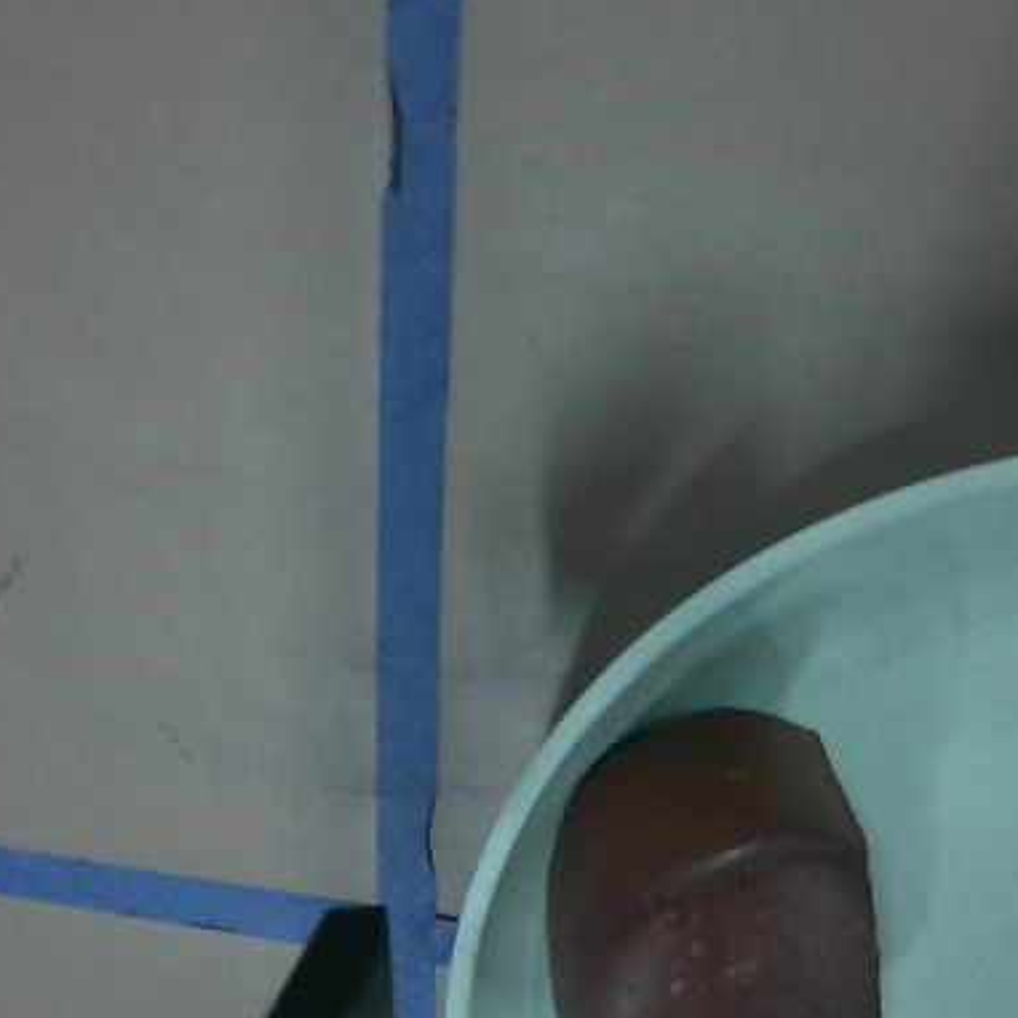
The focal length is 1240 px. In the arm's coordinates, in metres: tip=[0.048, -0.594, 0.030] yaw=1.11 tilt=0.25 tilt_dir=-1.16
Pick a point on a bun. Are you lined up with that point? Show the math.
Bun: pixel (717, 904)
Spot straight below the gripper: (752, 934)
Gap right in the picture ≈ -0.004 m
Gap up in the picture ≈ 0.013 m
Picture right, in the arm's axes = (cos(yaw), sin(yaw)) = (cos(1.11), sin(1.11)) = (0.445, 0.896)
Picture up, in the arm's axes = (-sin(yaw), cos(yaw)) = (-0.896, 0.445)
Move = gap right × picture right + gap up × picture up = -0.004 × (0.445, 0.896) + 0.013 × (-0.896, 0.445) = (-0.013, 0.002) m
Goal = tip + move = (0.048, -0.594) + (-0.013, 0.002) = (0.035, -0.592) m
Length of the move = √((-0.013)² + 0.002²) = 0.013 m
Lined up (within 0.02 m)? 0.013 < 0.02, so yes
